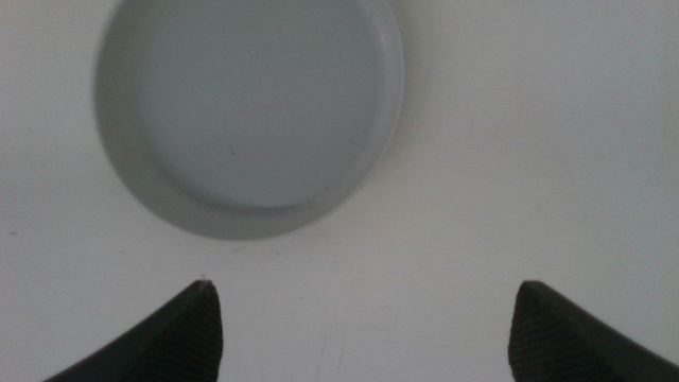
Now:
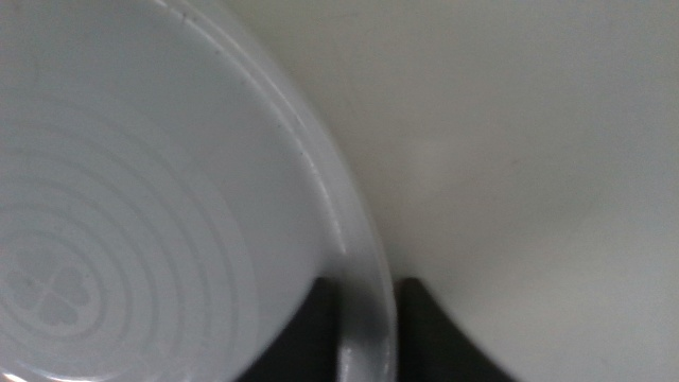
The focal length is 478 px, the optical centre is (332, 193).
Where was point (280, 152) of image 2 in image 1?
[360, 34]
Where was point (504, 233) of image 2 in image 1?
[448, 68]
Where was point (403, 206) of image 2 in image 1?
[407, 56]
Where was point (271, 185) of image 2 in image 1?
[354, 47]
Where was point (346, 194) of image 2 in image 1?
[384, 51]
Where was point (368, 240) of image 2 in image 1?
[392, 71]
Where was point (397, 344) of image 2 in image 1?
on the gripper
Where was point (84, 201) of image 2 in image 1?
[273, 55]
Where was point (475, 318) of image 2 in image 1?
[437, 107]
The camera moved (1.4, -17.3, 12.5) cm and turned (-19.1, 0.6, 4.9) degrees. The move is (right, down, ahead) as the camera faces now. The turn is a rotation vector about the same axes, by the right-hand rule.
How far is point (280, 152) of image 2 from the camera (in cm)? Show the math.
Same point in image 1: (360, 34)
Lens distortion: small
With the camera's turn undone = (360, 34) rotated by (19.1, -0.6, -4.9) degrees = (336, -176)
Parallax in y = -176 − 152 = -328 px
Pixels from centre = -176 − 193 = -369 px
Depth = (focal length × move down − pixels from centre × move ahead) / parallax = (478 × (-17.3) − (-369) × 12.5) / (-328) = (-8269.4 − (-4612.5)) / (-328) = -3656.9 / (-328) = 11.1 cm
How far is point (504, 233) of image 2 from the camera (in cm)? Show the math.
Same point in image 1: (448, 68)
Lens distortion: small
With the camera's turn undone = (448, 68) rotated by (19.1, -0.6, -4.9) degrees = (441, -137)
Parallax in y = -137 − 233 = -370 px
Pixels from centre = -137 − 193 = -330 px
Depth = (focal length × move down − pixels from centre × move ahead) / parallax = (478 × (-17.3) − (-330) × 12.5) / (-370) = (-8269.4 − (-4125)) / (-370) = -4144.4 / (-370) = 11.2 cm
